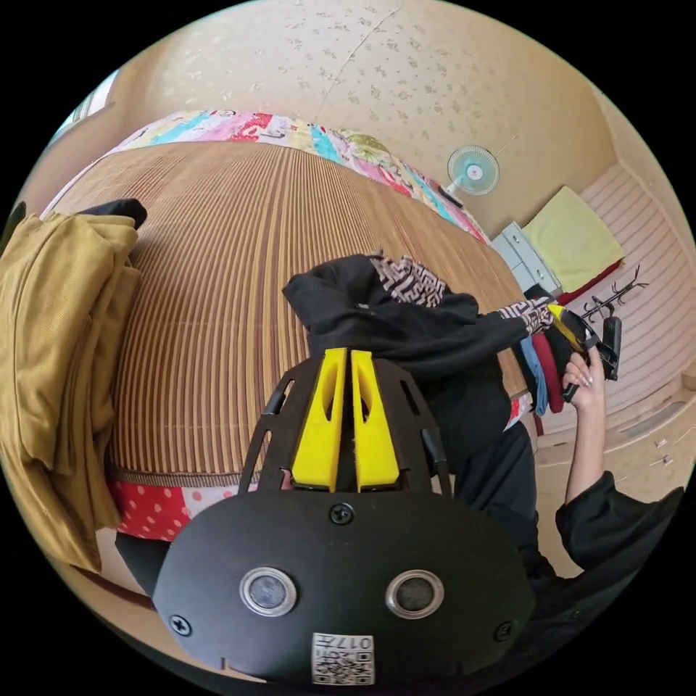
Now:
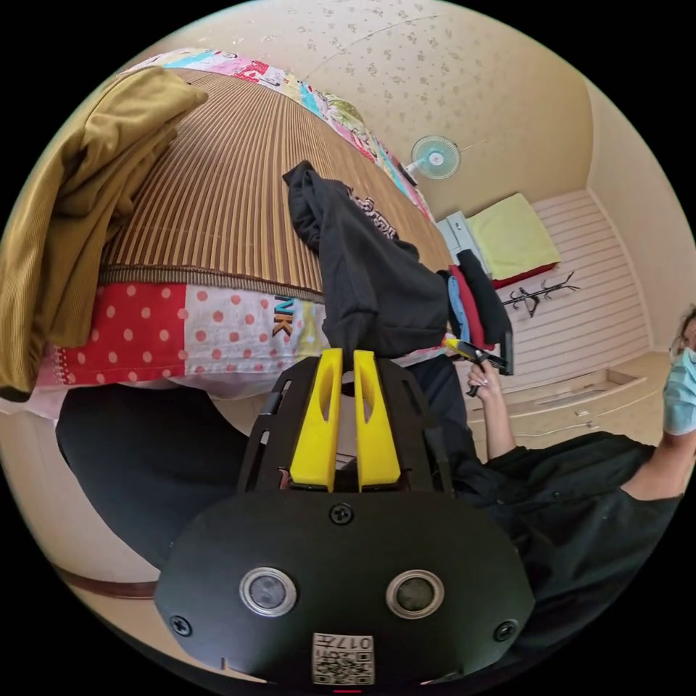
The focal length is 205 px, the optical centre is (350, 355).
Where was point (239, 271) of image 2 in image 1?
[226, 463]
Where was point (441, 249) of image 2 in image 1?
[504, 278]
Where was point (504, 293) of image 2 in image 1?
[578, 306]
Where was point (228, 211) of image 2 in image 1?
[205, 377]
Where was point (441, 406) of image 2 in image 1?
[507, 494]
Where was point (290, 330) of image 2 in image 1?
hidden
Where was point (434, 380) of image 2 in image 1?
[503, 461]
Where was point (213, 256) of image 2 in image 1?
[196, 450]
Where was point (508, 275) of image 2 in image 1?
[578, 285]
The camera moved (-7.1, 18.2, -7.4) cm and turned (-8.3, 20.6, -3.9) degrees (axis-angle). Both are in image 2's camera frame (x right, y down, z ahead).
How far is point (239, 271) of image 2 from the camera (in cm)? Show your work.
Same point in image 1: (226, 463)
Lens distortion: too large to triangulate
Depth: about 20.9 cm
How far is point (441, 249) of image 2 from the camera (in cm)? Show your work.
Same point in image 1: (504, 278)
Lens distortion: too large to triangulate
Depth: about 137.7 cm
